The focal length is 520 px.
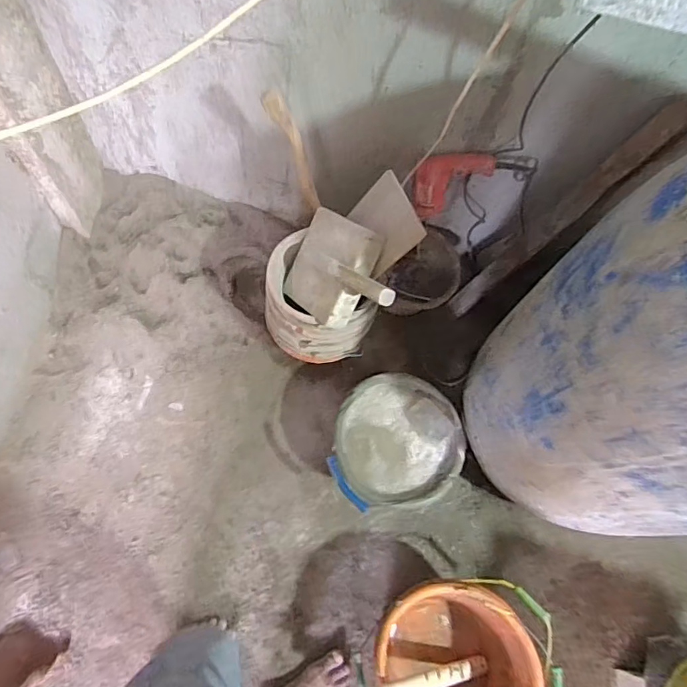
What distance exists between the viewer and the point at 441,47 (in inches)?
37.10

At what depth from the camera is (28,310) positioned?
1243mm

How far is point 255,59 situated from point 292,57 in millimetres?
76

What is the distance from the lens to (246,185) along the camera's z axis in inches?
54.78

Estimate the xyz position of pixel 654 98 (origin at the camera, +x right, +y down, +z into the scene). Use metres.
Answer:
(0.546, -0.443, 0.977)

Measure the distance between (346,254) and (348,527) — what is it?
0.673m

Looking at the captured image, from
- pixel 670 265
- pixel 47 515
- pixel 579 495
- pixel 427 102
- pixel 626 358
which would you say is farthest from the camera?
pixel 47 515

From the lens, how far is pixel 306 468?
134.5 cm

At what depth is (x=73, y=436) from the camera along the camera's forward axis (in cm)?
128.5

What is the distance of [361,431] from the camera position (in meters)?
1.236

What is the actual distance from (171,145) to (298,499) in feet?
3.126

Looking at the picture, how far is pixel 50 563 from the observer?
47.17 inches

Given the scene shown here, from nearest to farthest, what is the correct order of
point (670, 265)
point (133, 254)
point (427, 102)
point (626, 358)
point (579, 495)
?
1. point (670, 265)
2. point (626, 358)
3. point (579, 495)
4. point (427, 102)
5. point (133, 254)

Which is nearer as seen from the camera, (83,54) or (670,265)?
(670,265)

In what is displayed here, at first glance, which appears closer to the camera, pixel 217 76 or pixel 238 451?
pixel 217 76

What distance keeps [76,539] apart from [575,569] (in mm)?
1200

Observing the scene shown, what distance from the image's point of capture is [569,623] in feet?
4.306

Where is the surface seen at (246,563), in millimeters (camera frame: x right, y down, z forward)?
(-239, 512, 1254)

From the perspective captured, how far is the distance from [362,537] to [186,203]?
98.2 centimetres

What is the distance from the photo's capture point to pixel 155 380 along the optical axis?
53.08 inches

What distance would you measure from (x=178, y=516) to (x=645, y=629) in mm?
1076

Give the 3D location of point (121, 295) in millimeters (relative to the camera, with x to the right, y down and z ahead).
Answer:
(-618, -134, 1358)

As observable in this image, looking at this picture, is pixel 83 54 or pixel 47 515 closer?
pixel 83 54
